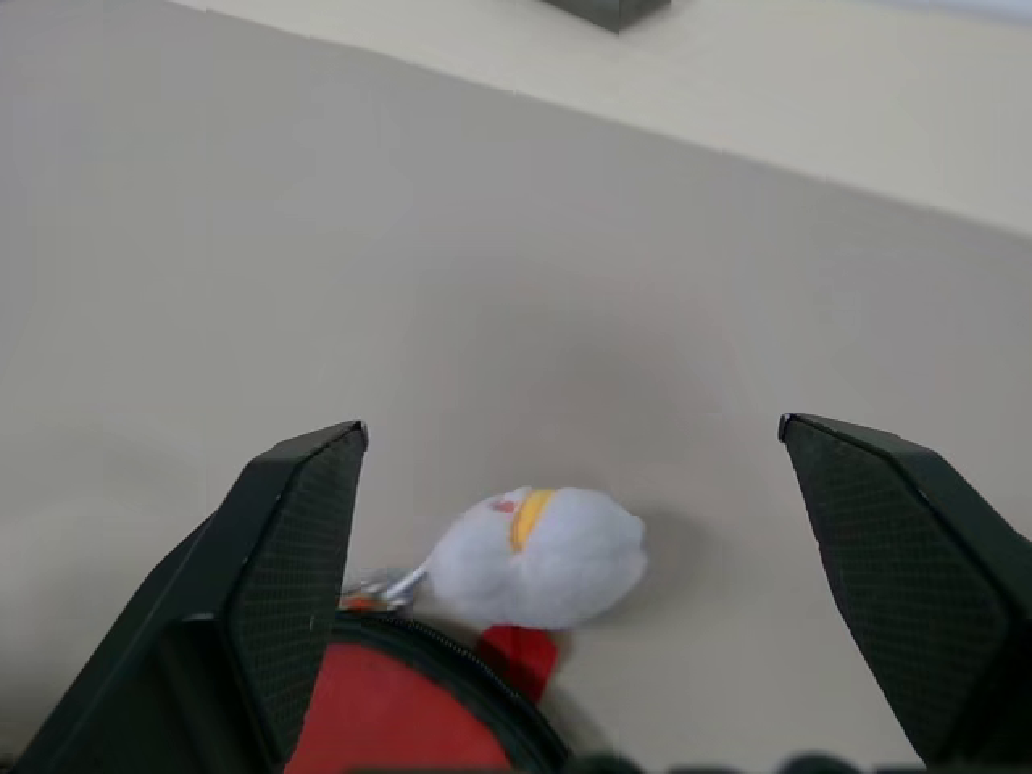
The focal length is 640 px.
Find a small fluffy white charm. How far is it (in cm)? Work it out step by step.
Pixel: (536, 557)
Edge pixels: (431, 554), (646, 561)
Size in pixels = √((646 - 431)² + (561 - 554)²) = 215 px
Real size ≈ 7.5 cm
Distance = focal length · real size / size in pixels = 640 · 7.5 / 215 = 22.3 cm
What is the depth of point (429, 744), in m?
0.21
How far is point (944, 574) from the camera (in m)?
0.07
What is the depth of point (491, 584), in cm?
21.4
